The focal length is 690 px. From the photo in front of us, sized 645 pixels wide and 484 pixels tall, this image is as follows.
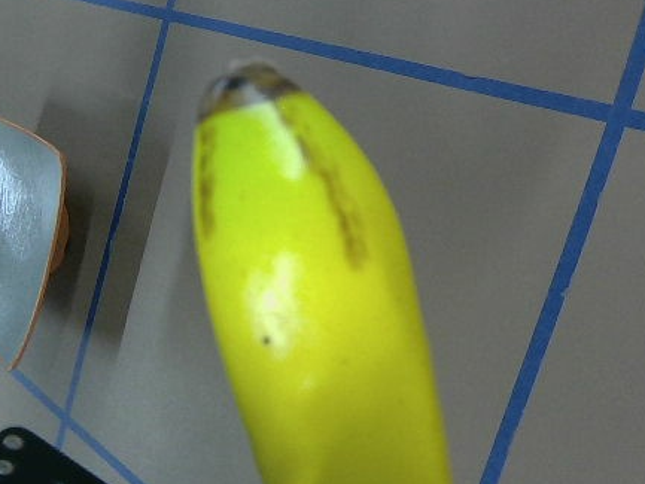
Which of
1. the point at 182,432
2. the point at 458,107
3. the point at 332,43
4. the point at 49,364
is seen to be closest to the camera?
the point at 458,107

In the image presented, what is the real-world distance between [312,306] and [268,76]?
0.042 m

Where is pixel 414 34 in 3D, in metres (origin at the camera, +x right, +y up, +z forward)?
(0.062, 0.139, 0.456)

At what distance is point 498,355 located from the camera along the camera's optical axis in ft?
1.377

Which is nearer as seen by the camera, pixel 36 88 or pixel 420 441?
pixel 420 441

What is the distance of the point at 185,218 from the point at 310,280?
0.476 m

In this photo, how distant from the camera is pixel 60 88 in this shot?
706 mm

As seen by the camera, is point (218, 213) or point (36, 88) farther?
point (36, 88)

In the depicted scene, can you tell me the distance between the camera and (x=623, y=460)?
1.240 feet

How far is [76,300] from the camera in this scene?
2.220ft

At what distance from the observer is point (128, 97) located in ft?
2.092

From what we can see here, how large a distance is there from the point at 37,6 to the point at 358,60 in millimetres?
442

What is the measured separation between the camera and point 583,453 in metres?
0.390

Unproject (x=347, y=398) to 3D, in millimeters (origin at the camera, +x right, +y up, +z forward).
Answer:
(5, -29, 130)

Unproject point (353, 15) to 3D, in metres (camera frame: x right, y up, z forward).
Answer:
(0.023, 0.163, 0.486)

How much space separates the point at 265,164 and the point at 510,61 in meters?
0.342

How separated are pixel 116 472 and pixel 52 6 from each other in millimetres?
480

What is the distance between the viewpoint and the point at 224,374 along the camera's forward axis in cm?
55.6

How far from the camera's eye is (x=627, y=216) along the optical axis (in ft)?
1.236

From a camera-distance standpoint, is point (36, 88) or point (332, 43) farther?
point (36, 88)

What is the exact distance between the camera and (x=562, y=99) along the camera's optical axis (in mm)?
398

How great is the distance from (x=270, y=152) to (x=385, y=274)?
0.034 meters

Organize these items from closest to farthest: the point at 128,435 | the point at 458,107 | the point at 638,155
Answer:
the point at 638,155 < the point at 458,107 < the point at 128,435
